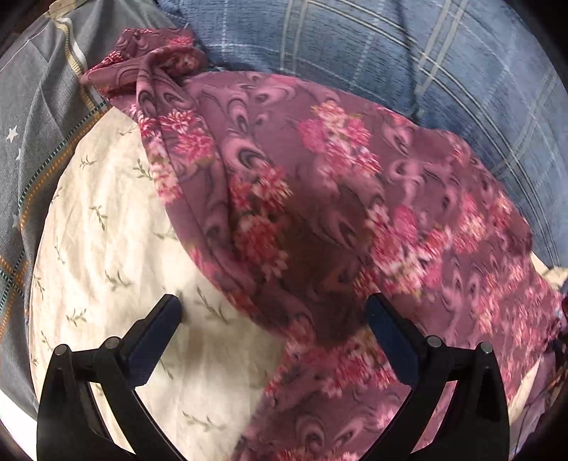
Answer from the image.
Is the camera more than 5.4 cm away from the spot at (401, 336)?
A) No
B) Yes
B
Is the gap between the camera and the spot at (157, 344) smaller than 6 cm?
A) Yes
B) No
B
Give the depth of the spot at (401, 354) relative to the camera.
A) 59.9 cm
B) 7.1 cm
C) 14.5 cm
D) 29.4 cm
B
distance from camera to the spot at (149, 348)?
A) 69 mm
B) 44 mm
A
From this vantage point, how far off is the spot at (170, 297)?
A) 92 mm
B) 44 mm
A
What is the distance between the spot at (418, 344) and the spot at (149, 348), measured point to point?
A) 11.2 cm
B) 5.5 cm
A
